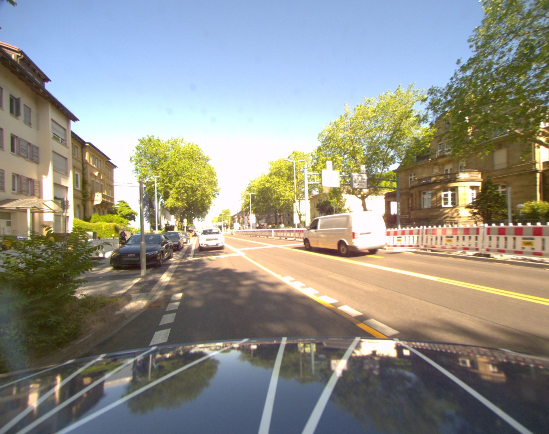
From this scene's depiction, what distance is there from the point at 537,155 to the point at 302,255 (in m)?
28.5

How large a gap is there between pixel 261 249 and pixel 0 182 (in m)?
18.1

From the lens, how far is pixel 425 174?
32.0 metres

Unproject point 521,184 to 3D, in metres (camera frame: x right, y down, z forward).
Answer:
(26.33, -3.43, 21.96)

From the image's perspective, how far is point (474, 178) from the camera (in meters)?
24.6

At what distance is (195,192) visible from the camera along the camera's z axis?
148ft

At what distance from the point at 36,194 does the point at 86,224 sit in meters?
4.68

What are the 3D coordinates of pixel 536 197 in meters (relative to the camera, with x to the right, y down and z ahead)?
(26.78, -1.98, 20.90)

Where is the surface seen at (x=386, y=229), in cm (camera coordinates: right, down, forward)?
(422, 47, 796)

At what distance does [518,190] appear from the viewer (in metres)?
22.2

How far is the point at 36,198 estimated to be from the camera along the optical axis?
18896 millimetres

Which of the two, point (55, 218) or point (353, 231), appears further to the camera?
point (55, 218)

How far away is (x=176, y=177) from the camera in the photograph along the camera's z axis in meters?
41.6

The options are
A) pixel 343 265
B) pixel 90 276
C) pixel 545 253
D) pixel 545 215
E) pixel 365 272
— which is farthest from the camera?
pixel 545 215

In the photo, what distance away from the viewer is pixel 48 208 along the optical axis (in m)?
17.8

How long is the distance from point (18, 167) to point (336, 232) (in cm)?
2332

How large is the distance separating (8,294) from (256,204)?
60629 millimetres

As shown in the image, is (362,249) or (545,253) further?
(545,253)

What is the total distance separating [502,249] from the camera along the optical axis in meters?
13.3

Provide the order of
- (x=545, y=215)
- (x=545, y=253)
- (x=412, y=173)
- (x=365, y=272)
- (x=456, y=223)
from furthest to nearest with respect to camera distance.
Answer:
(x=412, y=173)
(x=456, y=223)
(x=545, y=215)
(x=545, y=253)
(x=365, y=272)

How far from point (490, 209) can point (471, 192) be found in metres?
6.83

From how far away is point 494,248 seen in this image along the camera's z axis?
13959 millimetres

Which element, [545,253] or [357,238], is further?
[545,253]
